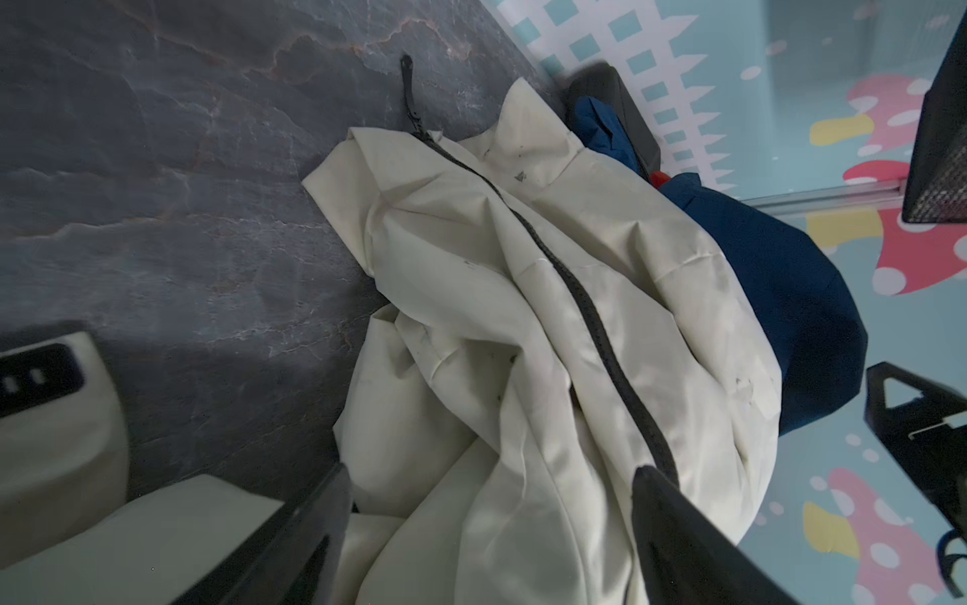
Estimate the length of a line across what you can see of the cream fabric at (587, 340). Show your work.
Real span ≈ 25.9 cm
Opposite edges: (358, 362), (759, 325)
Span in pixels = √((759 - 358)² + (362 - 325)²) = 403 px
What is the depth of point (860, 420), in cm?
60.0
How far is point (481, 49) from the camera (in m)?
0.34
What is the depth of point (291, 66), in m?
0.21
